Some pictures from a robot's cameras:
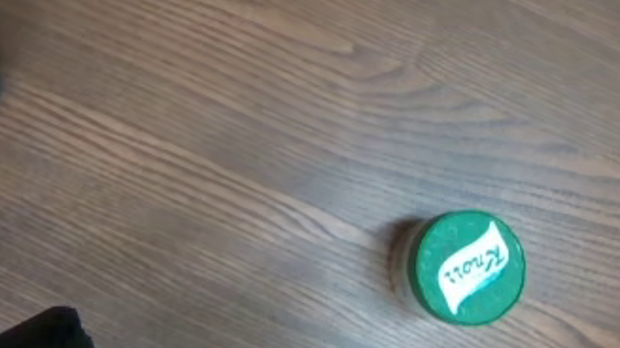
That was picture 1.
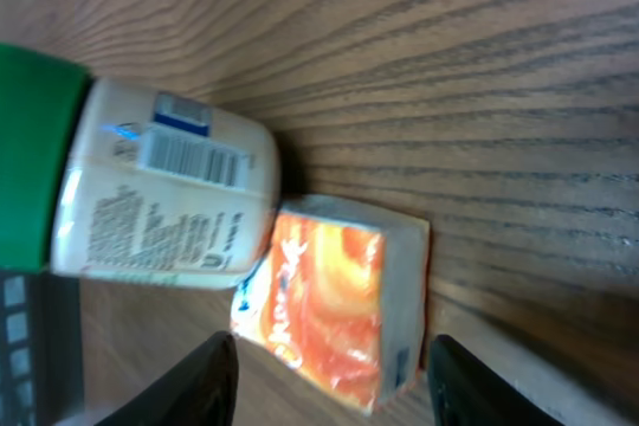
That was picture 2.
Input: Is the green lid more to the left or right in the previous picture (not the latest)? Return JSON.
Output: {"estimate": "right"}
